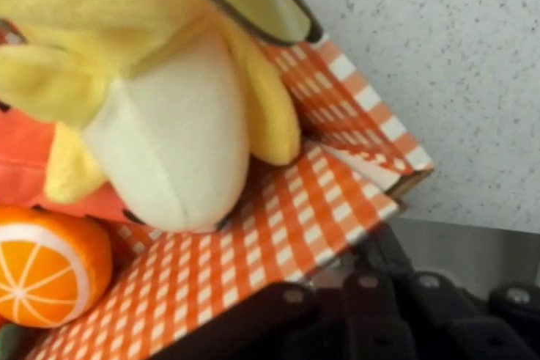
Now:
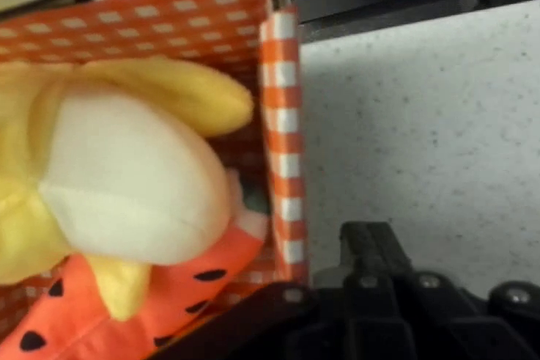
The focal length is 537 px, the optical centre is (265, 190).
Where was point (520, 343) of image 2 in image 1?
on the gripper
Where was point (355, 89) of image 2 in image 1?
out of view
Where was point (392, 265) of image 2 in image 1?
on the gripper
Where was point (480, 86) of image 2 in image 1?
out of view
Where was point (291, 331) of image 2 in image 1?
on the gripper
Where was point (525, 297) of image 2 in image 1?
on the gripper
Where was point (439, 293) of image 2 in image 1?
on the gripper
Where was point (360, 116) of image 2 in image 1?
out of view
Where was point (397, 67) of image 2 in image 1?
out of view
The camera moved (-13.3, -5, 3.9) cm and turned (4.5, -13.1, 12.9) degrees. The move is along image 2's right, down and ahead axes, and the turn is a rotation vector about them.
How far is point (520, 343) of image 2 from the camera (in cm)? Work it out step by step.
Match in image 1: it moves with the camera, so can't triangulate
Depth by eye ≈ 9.8 cm
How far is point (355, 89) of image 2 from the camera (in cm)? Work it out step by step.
Match in image 1: out of view, so can't triangulate
Depth by eye ≈ 21.8 cm
